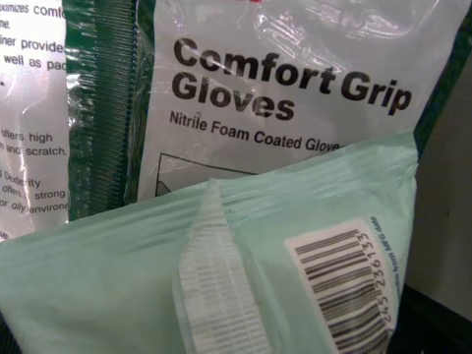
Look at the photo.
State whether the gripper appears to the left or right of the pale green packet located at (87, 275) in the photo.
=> right
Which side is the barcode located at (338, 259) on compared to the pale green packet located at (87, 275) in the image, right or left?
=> right
